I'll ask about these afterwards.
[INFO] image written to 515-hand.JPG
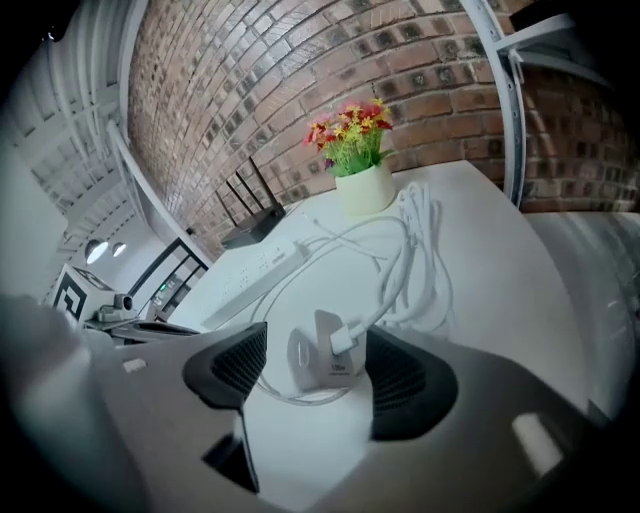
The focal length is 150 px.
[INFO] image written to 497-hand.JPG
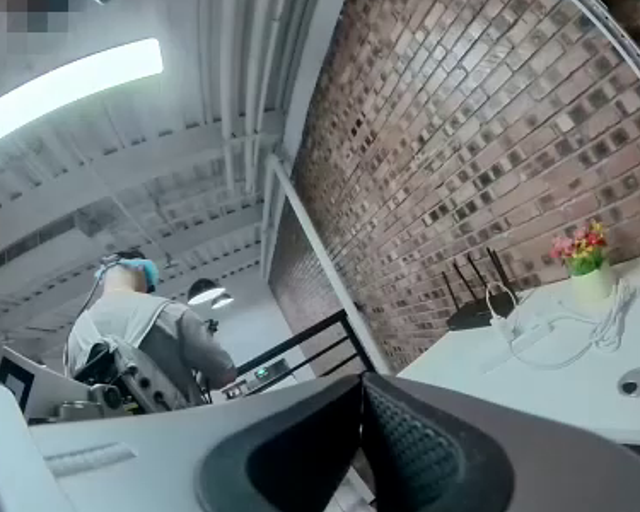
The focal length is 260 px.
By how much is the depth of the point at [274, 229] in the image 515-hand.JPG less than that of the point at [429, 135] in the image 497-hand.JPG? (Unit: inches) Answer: 18.7
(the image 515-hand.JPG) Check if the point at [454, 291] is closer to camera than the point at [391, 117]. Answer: yep
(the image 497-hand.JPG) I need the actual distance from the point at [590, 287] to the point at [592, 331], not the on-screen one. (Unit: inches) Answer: 5.8
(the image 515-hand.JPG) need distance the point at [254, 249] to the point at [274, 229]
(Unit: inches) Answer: 3.4
